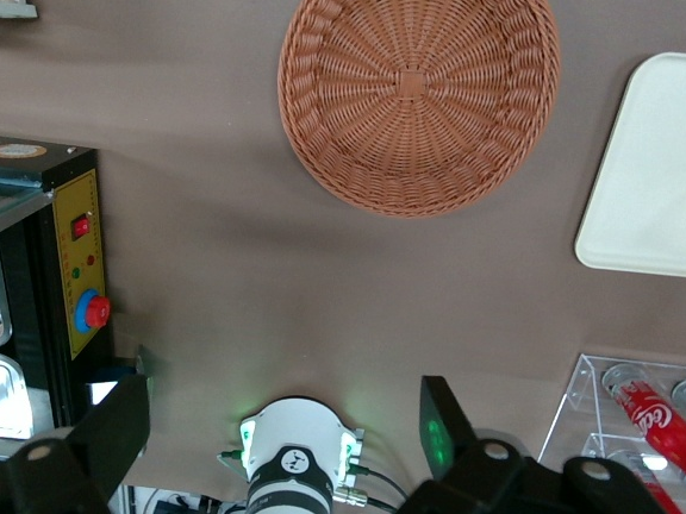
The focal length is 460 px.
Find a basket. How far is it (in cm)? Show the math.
Location: (421, 56)
Edges: (279, 80), (556, 80)
Size in the image = 556 - 279 = 277 px
Real size ≈ 28.8 cm
Distance = focal length * real size / size in the image = 460 * 28.8 / 277 = 47.8 cm
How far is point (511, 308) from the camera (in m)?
0.646
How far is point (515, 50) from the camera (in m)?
0.496
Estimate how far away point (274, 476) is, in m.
0.605
